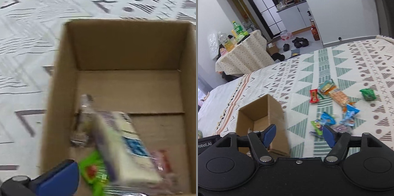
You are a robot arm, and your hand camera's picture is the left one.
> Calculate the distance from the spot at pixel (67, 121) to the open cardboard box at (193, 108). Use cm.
14.6 centimeters.
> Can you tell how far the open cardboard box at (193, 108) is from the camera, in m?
0.297 meters.
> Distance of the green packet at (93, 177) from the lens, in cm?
29.8 centimeters.
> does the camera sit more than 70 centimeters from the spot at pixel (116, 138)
No.
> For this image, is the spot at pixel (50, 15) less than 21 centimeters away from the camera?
No.
